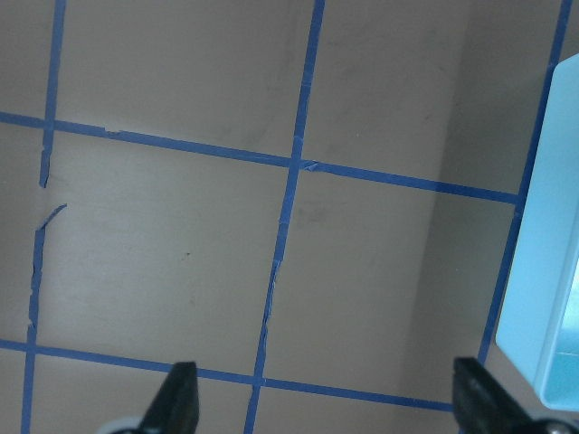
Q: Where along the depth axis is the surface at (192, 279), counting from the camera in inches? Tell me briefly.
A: Looks like 17.4 in.
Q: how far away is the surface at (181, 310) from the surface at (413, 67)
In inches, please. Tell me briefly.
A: Approximately 13.6 in.
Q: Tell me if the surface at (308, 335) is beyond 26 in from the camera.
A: No
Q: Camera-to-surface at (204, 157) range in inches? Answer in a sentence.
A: It's roughly 16.6 in from the lens.
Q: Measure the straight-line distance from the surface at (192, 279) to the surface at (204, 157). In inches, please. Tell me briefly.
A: About 5.1 in, straight-line.
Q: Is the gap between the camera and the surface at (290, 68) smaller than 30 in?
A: Yes
